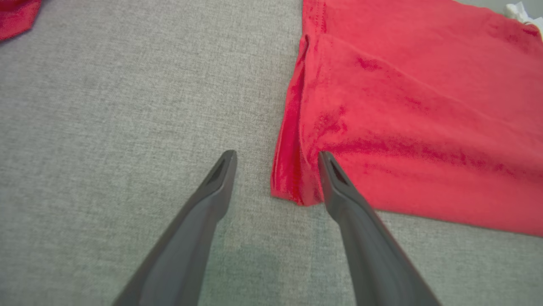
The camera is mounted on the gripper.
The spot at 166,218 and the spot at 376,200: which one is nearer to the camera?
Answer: That's the spot at 166,218.
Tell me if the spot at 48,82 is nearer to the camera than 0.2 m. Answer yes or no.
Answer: Yes
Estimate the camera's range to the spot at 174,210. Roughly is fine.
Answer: I'd estimate 0.10 m.
